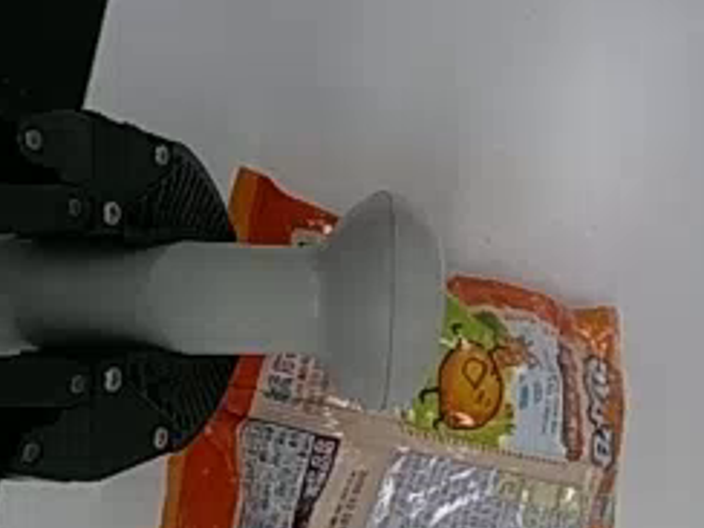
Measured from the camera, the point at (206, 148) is 12.3 inches away.
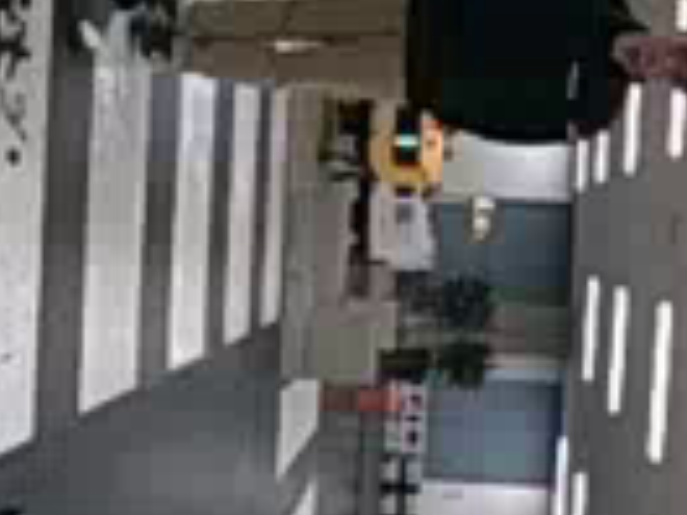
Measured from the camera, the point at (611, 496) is 349.5 inches away.
